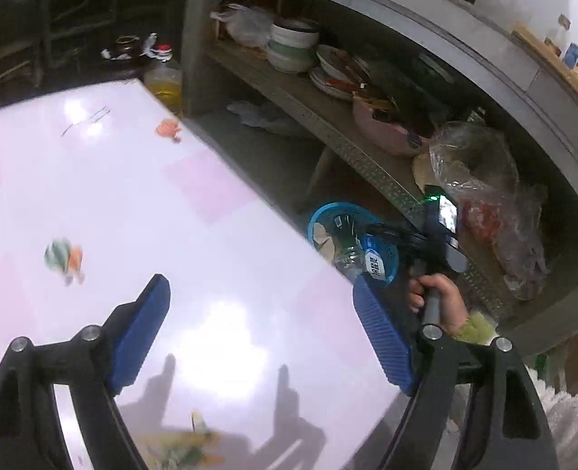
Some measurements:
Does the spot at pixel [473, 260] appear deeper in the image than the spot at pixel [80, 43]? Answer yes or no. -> No.
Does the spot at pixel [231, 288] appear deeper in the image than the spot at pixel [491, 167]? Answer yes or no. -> No.
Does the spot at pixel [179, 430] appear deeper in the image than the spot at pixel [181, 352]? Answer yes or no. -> No.
